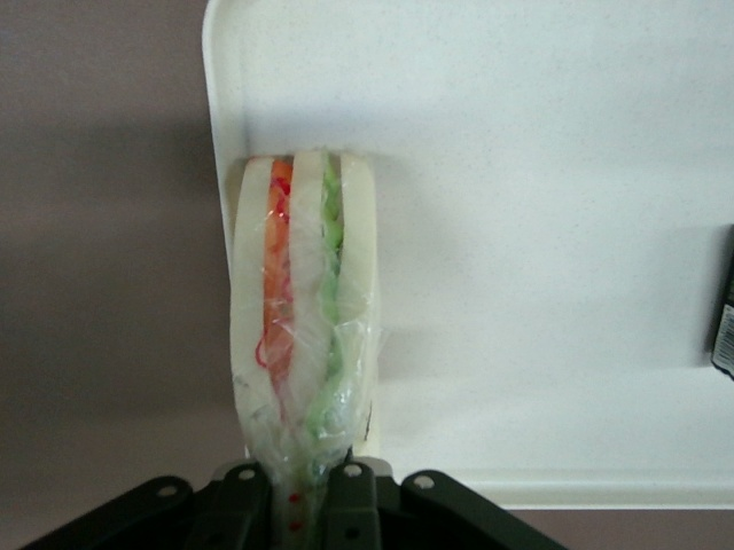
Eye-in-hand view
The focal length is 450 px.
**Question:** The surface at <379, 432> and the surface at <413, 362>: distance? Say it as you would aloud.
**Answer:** five centimetres

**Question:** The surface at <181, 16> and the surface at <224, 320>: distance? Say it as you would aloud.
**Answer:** thirteen centimetres

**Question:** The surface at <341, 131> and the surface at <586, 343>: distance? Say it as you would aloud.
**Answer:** sixteen centimetres

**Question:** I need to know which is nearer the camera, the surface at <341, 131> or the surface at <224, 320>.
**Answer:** the surface at <341, 131>

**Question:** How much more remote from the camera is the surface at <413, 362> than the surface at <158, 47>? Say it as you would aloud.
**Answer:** five centimetres

